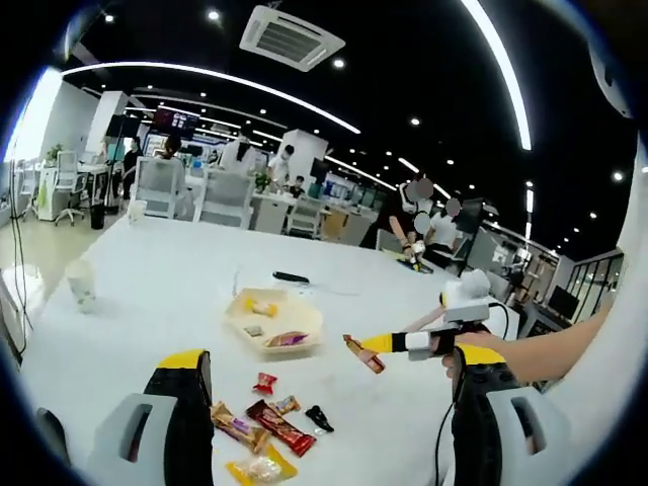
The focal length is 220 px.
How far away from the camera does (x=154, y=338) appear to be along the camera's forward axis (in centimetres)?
25.3

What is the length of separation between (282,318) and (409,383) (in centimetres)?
31.2

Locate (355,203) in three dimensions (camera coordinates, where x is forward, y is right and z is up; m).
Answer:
(5.362, 0.711, 1.212)

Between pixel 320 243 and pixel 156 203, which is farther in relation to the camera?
pixel 156 203

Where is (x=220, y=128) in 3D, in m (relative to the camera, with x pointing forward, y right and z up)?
(4.774, -3.036, 3.448)

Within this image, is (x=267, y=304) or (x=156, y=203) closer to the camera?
(x=267, y=304)

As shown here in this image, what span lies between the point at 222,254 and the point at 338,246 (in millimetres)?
774

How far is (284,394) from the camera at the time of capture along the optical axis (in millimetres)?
271

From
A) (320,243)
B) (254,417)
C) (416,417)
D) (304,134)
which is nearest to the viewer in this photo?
(254,417)

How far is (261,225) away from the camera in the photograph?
2.841 meters

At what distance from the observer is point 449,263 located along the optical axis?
197.1cm

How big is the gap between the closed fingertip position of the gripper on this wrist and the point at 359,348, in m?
0.186

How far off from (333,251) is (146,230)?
92.0 centimetres

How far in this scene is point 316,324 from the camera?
17.51 inches

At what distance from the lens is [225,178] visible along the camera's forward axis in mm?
1560

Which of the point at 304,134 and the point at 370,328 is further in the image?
the point at 304,134

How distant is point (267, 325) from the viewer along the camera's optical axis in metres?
0.415

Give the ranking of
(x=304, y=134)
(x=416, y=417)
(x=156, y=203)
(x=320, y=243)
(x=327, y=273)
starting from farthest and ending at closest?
(x=304, y=134) > (x=156, y=203) > (x=320, y=243) > (x=327, y=273) > (x=416, y=417)

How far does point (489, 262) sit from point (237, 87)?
7.500m

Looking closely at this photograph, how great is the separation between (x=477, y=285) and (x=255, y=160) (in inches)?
94.12

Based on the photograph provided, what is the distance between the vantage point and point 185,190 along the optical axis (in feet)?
5.482

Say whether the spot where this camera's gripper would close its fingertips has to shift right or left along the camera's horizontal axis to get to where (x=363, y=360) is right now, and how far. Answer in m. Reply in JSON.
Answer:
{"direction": "right", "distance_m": 0.053}

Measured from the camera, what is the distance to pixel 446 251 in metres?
2.053

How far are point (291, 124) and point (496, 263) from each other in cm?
660.2

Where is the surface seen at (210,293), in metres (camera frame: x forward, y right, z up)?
(0.450, -0.281, -0.101)

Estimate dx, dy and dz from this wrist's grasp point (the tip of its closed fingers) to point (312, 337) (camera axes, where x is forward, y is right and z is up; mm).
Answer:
(280, -29, -124)

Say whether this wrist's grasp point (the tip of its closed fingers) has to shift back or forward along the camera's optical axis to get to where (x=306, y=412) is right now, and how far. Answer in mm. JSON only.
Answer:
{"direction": "forward", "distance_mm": 122}
